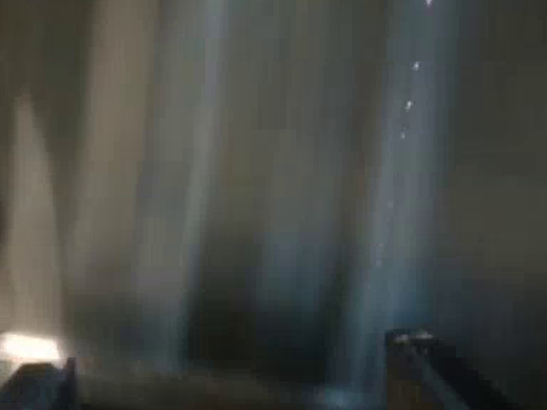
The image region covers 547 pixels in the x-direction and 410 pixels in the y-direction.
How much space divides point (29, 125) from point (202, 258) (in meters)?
0.05

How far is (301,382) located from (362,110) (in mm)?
78

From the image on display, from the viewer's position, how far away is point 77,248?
21.4 centimetres

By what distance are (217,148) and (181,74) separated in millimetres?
19

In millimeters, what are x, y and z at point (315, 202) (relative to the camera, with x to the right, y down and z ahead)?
(10, 0, 200)

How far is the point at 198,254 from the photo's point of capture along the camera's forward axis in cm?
21.1

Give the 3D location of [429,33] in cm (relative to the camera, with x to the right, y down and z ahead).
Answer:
(3.1, -3.5, 18.0)

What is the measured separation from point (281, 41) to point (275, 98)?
0.01 m

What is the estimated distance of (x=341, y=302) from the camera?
214mm

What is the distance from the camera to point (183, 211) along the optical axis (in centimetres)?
20.5

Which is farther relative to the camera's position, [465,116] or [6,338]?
[6,338]

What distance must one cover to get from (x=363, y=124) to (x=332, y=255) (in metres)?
0.04

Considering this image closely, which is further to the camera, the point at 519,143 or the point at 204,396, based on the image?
the point at 204,396

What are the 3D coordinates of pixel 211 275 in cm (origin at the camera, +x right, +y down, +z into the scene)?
(-1.5, 1.7, 21.4)

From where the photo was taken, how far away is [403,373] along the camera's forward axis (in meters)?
0.11

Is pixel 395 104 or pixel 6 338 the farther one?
pixel 6 338

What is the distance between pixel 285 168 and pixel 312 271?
0.03 m

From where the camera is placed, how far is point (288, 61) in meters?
0.18

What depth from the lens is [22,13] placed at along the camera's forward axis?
183mm

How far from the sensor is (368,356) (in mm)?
221

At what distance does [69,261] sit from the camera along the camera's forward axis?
0.708ft
